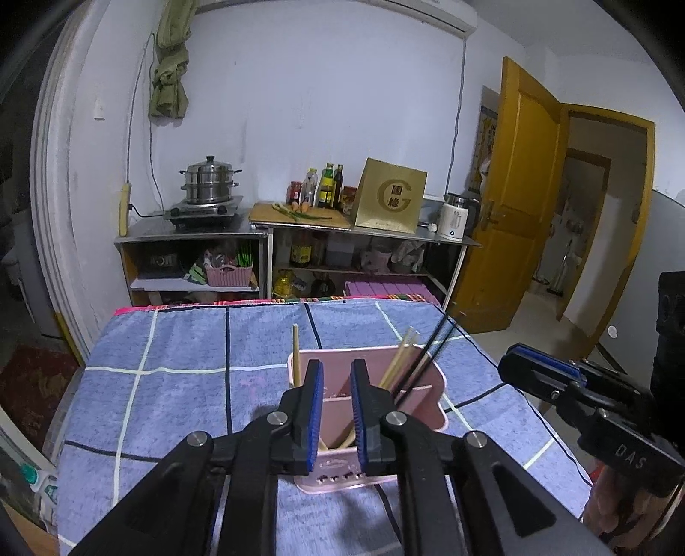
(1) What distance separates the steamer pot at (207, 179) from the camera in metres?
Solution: 0.98 m
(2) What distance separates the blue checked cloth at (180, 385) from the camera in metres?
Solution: 0.33 m
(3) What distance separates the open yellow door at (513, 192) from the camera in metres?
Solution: 1.26 m
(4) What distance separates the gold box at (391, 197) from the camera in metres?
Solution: 1.09 m
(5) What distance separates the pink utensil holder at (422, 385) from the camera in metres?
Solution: 0.26 m
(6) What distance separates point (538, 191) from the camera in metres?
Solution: 1.29 m
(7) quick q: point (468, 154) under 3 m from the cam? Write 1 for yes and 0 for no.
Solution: 1
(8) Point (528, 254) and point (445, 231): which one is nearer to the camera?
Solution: point (445, 231)
